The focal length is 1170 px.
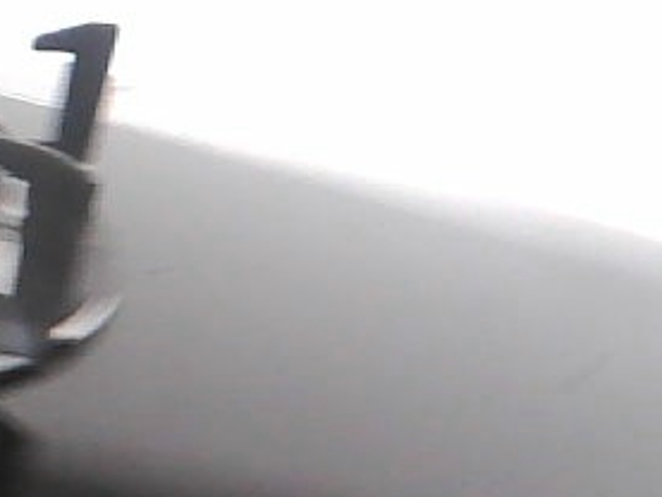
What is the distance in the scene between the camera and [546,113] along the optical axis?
625 mm

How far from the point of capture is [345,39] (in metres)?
0.599

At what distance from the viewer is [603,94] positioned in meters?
0.625

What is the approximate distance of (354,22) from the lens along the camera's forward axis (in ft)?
1.955

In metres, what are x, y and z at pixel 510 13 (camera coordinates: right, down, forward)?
(0.088, -0.116, 0.603)

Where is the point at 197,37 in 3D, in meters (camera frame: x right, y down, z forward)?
(-0.067, -0.106, 0.591)

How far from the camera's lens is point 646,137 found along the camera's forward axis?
2.088 feet

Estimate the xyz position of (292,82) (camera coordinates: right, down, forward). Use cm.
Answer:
(-2.0, -8.4, 60.4)

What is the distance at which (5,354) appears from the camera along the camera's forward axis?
0.283 meters

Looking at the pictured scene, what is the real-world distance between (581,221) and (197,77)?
20.6cm

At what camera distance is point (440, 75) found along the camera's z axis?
611mm

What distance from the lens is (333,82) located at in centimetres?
60.6

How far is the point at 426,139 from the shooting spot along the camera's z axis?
622 mm
